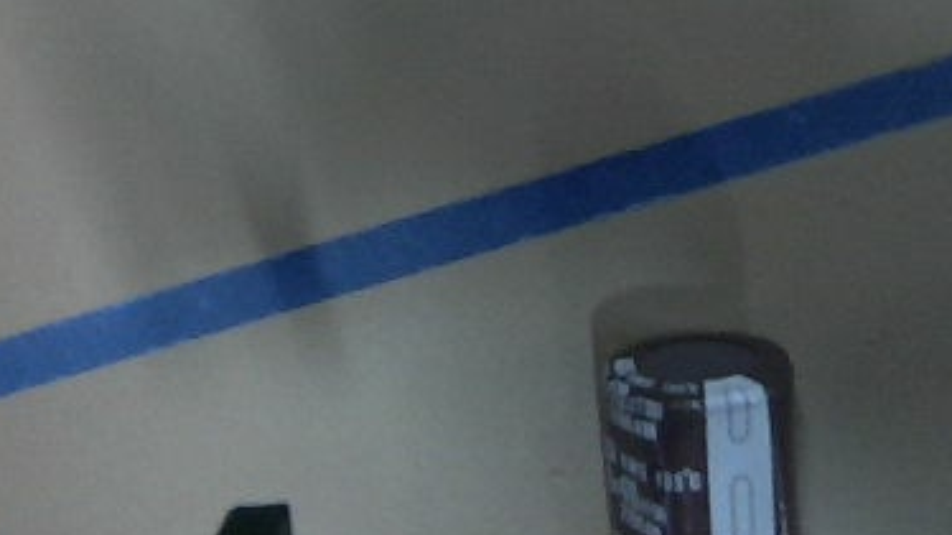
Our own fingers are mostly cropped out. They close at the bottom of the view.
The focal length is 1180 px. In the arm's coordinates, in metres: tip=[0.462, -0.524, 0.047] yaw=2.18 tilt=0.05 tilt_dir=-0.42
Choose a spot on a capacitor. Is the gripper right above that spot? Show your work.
Capacitor: at (693, 403)
Where the gripper would land: (636, 439)
Offset right in the picture ~ 0.010 m
Offset up in the picture ~ 0.007 m
Picture right, in the arm's axes = (cos(yaw), sin(yaw)) = (cos(2.18), sin(2.18)) = (-0.572, 0.820)
Picture up, in the arm's axes = (-sin(yaw), cos(yaw)) = (-0.820, -0.572)
Move = offset right * picture right + offset up * picture up = 0.010 * (-0.572, 0.820) + 0.007 * (-0.820, -0.572) = (-0.011, 0.004) m
New position = tip + move = (0.462, -0.524) + (-0.011, 0.004) = (0.451, -0.520) m
Distance to move = sqrt((-0.011)**2 + 0.004**2) = 0.012 m
Lined up (within 0.02 m)? 0.012 < 0.02, so yes
